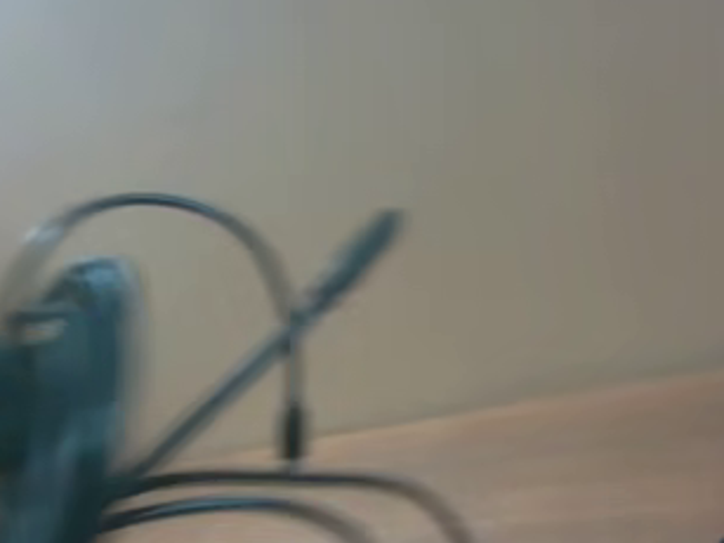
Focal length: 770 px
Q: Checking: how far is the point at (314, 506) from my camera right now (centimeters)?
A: roughly 70.7 cm
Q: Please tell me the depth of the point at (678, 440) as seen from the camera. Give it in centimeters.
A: roughly 55.4 cm
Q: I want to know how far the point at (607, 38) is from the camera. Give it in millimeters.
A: roughly 581 mm
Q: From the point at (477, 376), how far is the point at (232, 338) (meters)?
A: roughly 0.284 m
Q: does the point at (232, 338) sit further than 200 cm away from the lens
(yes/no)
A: no
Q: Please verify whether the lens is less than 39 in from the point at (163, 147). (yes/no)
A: yes
